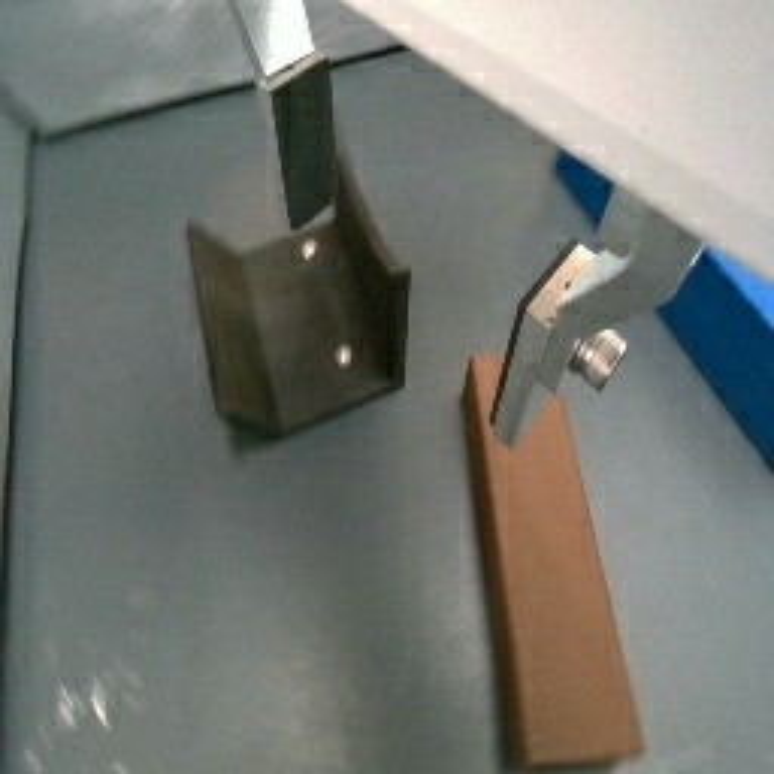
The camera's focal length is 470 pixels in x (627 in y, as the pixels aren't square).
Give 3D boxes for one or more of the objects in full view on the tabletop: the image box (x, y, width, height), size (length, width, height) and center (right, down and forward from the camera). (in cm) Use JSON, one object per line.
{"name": "dark metal bracket", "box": [187, 157, 224, 278], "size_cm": [11.6, 10.3, 6.3], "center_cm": [-5.9, -4.5, 28.4]}

